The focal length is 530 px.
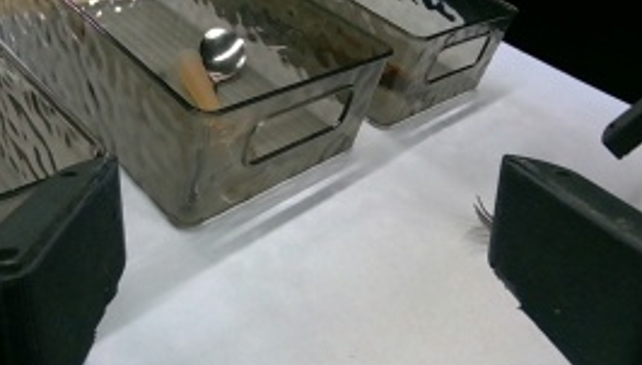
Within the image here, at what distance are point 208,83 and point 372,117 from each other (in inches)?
4.91

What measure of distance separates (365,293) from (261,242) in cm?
5.9

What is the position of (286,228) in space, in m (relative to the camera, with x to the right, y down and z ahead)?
(-0.020, 0.025, 0.292)

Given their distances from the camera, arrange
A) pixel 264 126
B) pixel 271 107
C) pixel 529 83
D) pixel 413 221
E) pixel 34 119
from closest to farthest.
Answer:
pixel 34 119, pixel 271 107, pixel 413 221, pixel 264 126, pixel 529 83

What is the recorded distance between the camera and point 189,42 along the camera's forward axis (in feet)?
1.356

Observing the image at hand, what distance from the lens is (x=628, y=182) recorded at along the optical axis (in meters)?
0.431

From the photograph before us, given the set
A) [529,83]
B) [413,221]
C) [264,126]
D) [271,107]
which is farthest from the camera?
[529,83]

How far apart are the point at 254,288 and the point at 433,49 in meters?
0.210

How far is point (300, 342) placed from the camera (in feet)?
0.794

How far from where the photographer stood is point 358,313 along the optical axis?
0.264 metres

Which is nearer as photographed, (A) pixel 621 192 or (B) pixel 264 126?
(B) pixel 264 126

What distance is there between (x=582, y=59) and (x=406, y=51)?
56.4cm

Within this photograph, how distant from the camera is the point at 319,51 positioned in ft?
1.172

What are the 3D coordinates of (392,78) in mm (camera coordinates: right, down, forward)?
(49, -73, 371)

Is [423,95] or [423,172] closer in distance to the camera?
[423,172]

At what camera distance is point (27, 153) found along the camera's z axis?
0.238 metres

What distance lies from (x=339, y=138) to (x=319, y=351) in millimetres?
142

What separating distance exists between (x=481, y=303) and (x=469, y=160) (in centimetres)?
13.3

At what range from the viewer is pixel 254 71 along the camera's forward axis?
40.5 cm

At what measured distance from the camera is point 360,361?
24.4cm

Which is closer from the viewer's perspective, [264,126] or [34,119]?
[34,119]

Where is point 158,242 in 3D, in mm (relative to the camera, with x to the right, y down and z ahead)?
(-82, 30, 259)

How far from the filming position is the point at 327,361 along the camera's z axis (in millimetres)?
239
